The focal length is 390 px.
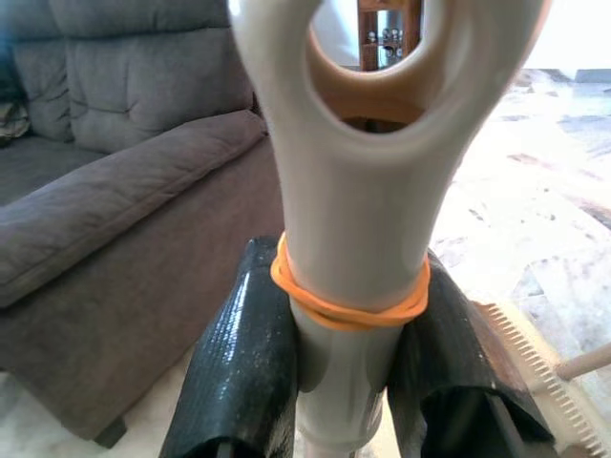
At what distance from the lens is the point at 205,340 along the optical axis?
65 millimetres

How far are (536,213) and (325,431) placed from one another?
4.471 feet

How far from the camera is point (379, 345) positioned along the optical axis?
0.065 meters

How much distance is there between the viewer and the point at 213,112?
85.6 cm

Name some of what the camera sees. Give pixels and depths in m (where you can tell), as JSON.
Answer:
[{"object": "orange rubber band", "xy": [352, 316]}, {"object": "pale broom handle", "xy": [358, 239], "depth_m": 0.071}]

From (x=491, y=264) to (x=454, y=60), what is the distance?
3.753 feet

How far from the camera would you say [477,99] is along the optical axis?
0.061 meters

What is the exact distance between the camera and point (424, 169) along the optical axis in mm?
64

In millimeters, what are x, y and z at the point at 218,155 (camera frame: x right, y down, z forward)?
(-189, -151, 808)

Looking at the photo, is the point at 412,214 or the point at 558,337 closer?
the point at 412,214

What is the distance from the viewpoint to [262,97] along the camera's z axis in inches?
2.50

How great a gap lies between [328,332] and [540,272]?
1158 millimetres

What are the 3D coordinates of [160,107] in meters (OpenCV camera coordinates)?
(-0.335, -0.272, 0.877)

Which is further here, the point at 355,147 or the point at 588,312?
the point at 588,312

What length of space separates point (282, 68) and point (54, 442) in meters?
1.095

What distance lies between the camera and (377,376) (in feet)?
0.240

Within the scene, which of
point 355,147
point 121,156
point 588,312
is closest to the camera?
point 355,147

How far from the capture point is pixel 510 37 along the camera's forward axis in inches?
2.18
